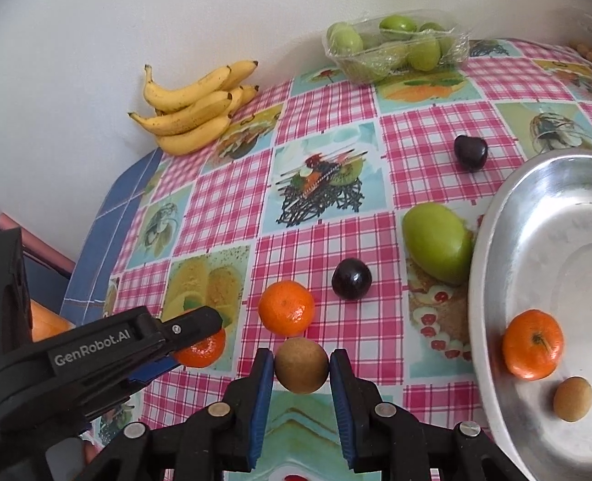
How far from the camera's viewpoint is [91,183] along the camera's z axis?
26.99 inches

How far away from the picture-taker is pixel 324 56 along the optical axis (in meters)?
0.392

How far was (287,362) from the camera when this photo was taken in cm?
11.0

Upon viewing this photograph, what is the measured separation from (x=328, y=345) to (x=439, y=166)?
6.56 inches

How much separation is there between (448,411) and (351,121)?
0.276 metres

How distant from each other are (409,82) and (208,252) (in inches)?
11.94

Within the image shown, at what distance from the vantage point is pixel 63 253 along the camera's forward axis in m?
1.078

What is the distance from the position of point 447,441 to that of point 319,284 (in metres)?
0.150

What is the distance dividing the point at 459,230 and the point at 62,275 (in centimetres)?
165.6

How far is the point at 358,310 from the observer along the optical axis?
17.8 centimetres

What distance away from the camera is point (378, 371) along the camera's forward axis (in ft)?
0.493

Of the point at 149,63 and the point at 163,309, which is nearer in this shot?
the point at 163,309

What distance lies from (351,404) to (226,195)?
0.923 ft

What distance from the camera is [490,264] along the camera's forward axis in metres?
0.125

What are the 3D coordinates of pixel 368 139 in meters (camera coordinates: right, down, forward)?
(0.070, -0.100, 0.257)

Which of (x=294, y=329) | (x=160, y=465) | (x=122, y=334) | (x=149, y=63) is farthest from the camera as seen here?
(x=149, y=63)

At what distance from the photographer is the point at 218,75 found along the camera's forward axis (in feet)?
1.242

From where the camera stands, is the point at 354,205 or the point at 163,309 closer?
the point at 354,205

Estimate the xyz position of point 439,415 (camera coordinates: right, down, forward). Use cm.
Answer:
(8.1, 9.4, 11.9)

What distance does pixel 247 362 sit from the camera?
19.4 centimetres

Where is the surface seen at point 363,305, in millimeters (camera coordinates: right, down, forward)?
(44, 42, 178)

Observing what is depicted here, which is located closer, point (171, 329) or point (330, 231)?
point (171, 329)

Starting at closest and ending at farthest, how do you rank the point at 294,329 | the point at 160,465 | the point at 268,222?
1. the point at 160,465
2. the point at 294,329
3. the point at 268,222
